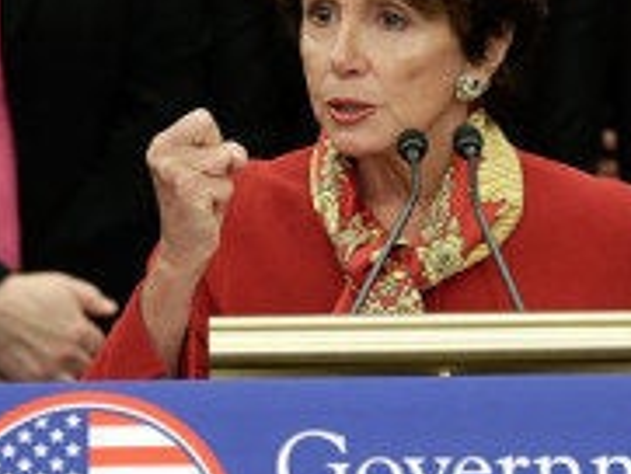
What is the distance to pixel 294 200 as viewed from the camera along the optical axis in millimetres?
9227

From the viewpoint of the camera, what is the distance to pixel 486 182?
9.15 meters

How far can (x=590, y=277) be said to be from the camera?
915 centimetres

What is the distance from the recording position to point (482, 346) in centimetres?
757

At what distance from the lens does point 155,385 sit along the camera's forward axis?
24.3 ft

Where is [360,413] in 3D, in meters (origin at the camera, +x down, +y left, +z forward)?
(0.18, -0.05, 7.38)

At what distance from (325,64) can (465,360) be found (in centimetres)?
145

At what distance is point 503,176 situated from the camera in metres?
9.19

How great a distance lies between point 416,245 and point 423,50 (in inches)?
9.8

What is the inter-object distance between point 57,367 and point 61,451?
3969 mm

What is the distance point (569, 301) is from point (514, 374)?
1504mm

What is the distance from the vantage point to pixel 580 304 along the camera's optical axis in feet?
29.8

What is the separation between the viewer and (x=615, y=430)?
7.39 metres

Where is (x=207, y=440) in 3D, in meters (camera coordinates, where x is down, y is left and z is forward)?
(0.21, 0.11, 7.36)

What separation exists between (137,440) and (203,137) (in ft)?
3.48

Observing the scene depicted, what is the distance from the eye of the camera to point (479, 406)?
24.3 ft

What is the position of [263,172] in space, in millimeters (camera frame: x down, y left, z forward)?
(-83, 67, 9337)
